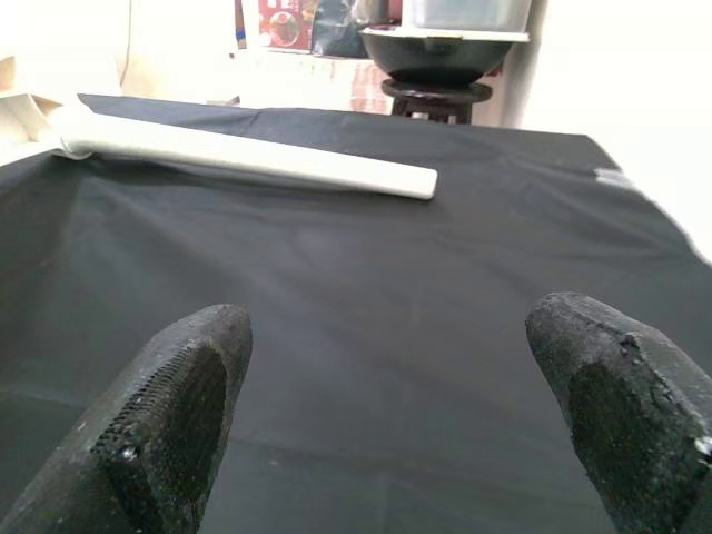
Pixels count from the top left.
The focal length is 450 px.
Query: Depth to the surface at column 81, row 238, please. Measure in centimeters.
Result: 38.6 cm
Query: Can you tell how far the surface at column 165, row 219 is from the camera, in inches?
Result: 16.6 in
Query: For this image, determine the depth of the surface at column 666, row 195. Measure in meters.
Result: 0.442 m
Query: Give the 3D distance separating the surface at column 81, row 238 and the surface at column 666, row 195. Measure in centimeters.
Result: 54.7 cm
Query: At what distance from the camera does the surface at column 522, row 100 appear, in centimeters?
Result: 101.5 cm
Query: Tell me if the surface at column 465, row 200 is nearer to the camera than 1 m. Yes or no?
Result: Yes
